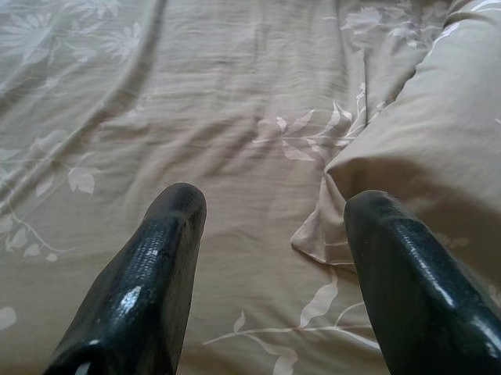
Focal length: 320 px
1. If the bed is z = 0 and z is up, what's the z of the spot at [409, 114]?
It's 0.082 metres up.
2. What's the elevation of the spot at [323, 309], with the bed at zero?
It's 0.000 metres up.
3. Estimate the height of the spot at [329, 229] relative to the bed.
Its height is 0.030 metres.
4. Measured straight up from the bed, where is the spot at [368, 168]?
Its height is 0.067 metres.
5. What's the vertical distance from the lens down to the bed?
The camera is at 0.335 metres.
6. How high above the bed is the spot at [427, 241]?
Its height is 0.271 metres.
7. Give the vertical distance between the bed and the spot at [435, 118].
Its height is 0.096 metres.
